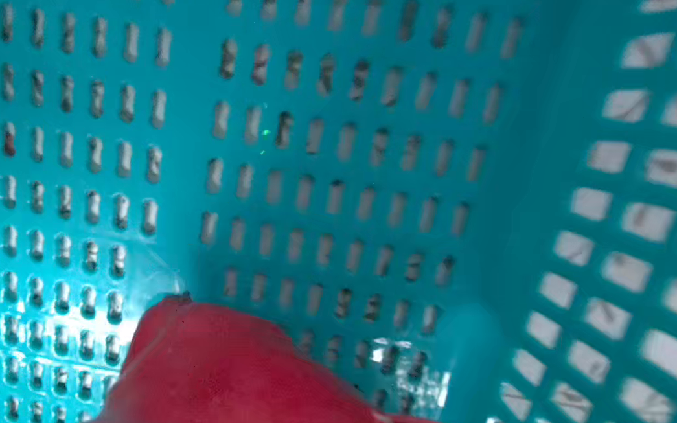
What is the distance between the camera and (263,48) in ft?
0.392

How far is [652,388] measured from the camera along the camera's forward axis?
102 millimetres

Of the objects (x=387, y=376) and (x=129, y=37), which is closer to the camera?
(x=129, y=37)

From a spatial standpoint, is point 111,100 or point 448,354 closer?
point 111,100

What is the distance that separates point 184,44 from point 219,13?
1.2cm

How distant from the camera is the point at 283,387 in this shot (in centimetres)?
8.0

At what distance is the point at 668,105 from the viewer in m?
0.108

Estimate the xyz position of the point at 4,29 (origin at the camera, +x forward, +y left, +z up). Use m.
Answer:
(0.109, 0.094, 0.049)

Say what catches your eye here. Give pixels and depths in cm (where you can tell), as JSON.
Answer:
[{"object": "dragon fruit", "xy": [234, 398]}, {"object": "blurred basket", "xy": [194, 61], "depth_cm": 11.8}]

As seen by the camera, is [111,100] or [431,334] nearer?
[111,100]

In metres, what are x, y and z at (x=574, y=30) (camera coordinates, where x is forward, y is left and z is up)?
(0.127, -0.056, 0.042)

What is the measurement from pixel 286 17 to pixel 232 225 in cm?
5.6

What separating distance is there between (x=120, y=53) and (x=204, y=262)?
0.062 meters

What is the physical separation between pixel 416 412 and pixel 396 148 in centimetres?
8.3

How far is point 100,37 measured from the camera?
11.4 cm

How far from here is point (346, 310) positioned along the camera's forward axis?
13.9 centimetres

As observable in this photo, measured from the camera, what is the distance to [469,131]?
5.14 inches

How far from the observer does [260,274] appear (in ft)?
0.438
